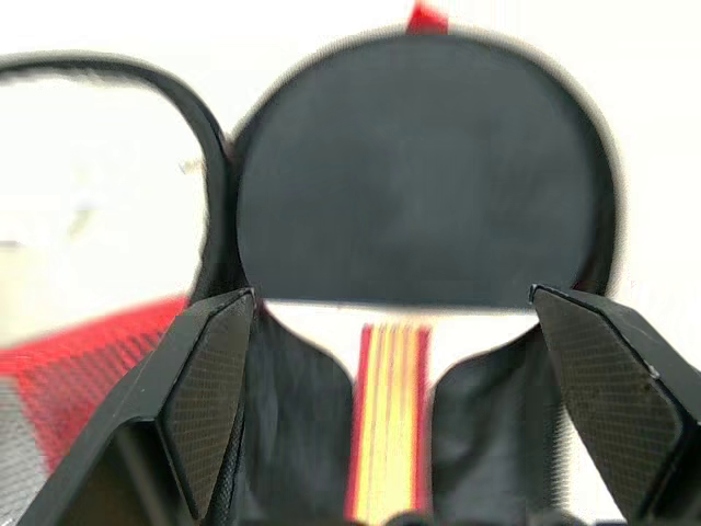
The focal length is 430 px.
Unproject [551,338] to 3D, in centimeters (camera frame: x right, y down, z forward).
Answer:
(4.8, 1.8, 10.1)

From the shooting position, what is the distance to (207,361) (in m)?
0.075

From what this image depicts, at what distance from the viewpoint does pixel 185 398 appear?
0.218ft

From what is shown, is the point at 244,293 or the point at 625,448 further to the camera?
the point at 244,293

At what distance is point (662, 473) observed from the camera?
6.4 cm

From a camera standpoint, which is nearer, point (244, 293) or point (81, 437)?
point (81, 437)

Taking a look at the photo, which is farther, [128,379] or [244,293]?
[244,293]

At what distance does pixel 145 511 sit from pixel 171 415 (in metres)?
0.015

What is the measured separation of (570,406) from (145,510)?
82 mm

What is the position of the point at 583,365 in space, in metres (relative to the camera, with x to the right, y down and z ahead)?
(0.047, 0.020, 0.085)

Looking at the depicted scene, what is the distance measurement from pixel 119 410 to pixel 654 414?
78mm

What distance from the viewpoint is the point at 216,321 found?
3.16 inches

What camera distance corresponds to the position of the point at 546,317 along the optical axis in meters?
0.103

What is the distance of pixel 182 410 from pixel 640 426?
0.071 m

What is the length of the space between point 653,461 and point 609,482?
0.046 ft

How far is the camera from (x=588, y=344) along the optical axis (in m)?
0.083

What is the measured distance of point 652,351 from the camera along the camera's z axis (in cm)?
7.1

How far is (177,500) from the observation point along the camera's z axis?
0.067 meters

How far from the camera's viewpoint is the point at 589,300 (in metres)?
0.087

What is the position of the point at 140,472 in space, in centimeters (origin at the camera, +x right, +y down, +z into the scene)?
(-2.9, 2.9, 6.0)
